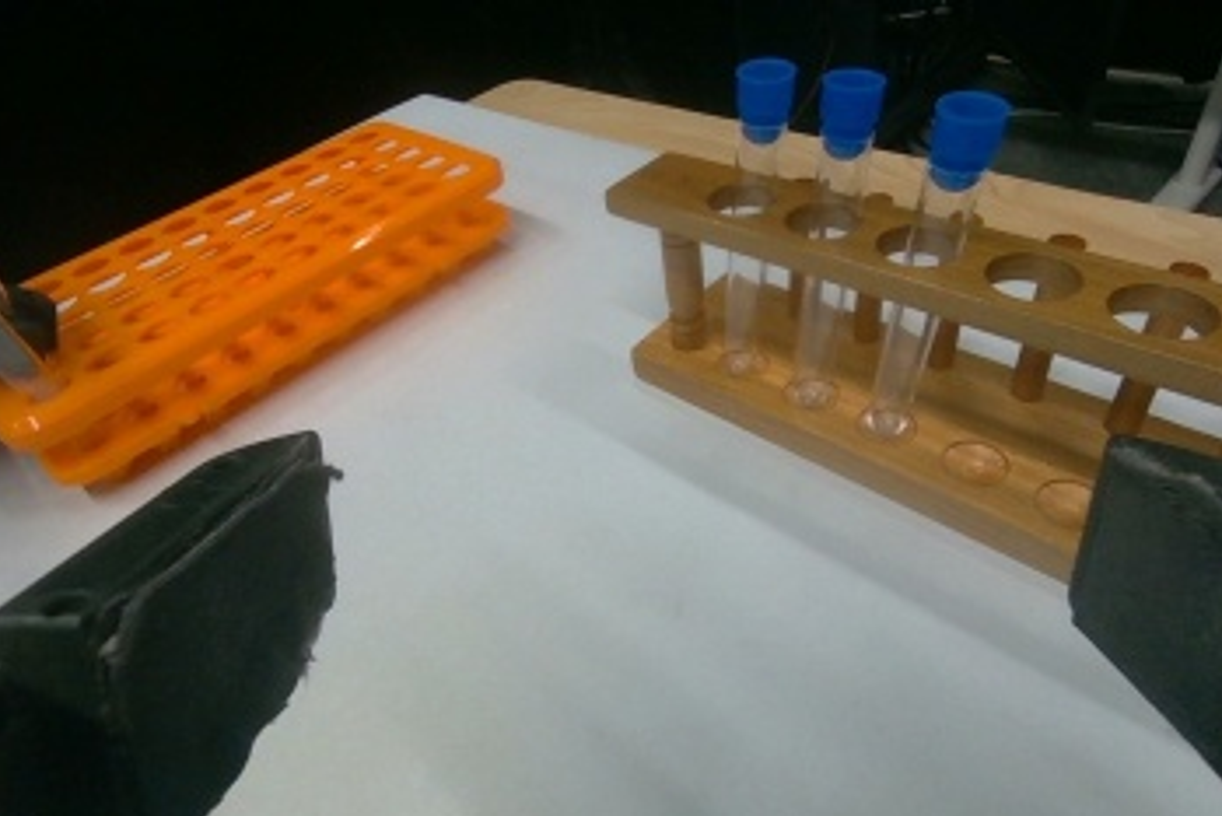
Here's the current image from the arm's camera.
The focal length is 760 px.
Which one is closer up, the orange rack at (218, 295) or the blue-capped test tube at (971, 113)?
blue-capped test tube
